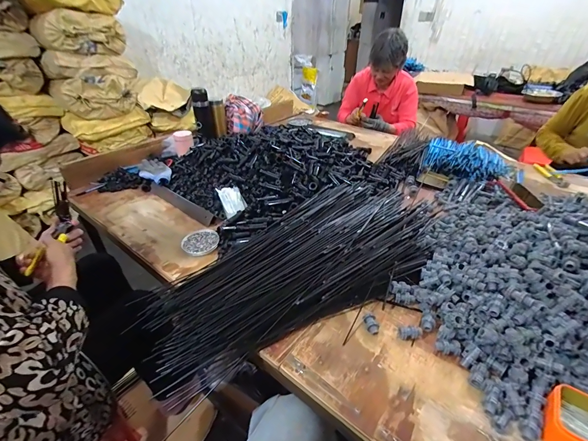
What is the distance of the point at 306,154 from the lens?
3.251 feet

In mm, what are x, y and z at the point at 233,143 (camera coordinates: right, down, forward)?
(-207, -260, 1008)

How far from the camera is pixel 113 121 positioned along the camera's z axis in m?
1.844

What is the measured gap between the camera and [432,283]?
571 mm

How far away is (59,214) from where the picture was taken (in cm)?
72.0

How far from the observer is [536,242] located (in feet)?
1.943

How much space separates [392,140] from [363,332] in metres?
1.014

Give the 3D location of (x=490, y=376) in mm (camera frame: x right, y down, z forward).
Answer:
(298, 236, 449)

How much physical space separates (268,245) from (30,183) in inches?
75.26

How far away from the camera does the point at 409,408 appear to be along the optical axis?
430 mm

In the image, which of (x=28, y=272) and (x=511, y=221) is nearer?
(x=28, y=272)

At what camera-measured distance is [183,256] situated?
70.1 cm

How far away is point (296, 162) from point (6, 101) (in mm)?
1682

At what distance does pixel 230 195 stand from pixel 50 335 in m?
0.517

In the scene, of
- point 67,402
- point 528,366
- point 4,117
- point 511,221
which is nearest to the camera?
point 528,366

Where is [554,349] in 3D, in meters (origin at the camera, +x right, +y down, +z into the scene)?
(0.395, 0.195, 0.450)

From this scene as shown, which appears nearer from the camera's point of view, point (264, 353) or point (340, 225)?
point (264, 353)

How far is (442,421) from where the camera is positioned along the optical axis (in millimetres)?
416

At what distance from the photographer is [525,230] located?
2.031 feet

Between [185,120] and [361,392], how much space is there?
2119 mm

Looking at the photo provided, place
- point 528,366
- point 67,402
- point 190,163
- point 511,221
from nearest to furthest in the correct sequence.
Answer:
point 528,366 → point 67,402 → point 511,221 → point 190,163

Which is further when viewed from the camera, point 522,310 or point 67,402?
point 67,402

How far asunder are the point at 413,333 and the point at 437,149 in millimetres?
828
